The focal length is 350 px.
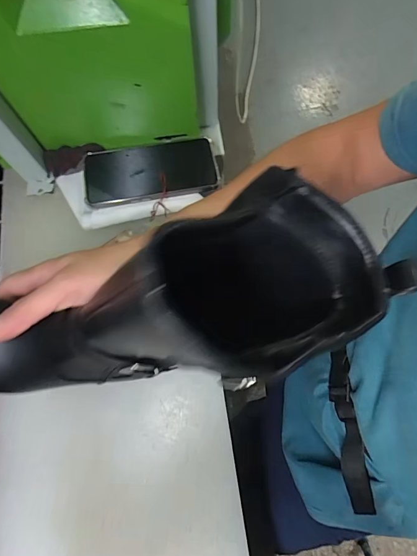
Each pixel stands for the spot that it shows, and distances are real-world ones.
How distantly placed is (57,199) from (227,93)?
111.6 cm

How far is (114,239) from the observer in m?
0.406

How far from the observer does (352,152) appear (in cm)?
32.4

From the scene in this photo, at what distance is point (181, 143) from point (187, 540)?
1.417 feet

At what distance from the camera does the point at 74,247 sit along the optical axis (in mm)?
423

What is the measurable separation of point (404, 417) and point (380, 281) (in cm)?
15.9

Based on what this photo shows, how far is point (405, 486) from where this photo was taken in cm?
29.6

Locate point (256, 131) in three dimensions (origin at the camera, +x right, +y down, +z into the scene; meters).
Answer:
(0.204, -0.625, 1.438)

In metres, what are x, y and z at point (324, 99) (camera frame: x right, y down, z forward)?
(0.505, -0.782, 1.469)

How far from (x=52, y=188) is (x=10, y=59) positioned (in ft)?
0.520

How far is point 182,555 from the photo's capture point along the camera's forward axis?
0.336 metres

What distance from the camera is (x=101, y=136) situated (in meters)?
0.423

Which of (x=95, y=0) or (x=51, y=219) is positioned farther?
(x=51, y=219)

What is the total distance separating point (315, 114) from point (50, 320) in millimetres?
1525

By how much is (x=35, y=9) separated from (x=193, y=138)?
0.207 metres

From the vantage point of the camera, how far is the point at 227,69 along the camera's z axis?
127.4 centimetres

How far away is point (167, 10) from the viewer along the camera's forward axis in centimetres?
28.2

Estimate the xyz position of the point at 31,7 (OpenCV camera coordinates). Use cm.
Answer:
(-14.4, -22.0, 27.7)

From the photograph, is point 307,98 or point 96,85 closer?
point 96,85

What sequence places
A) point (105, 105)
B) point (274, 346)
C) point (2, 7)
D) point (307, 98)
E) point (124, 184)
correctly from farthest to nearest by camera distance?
point (307, 98) > point (124, 184) > point (105, 105) > point (2, 7) > point (274, 346)

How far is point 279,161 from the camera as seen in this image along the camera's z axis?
0.339m

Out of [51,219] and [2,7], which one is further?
[51,219]

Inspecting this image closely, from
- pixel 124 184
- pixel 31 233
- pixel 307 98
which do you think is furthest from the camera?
pixel 307 98
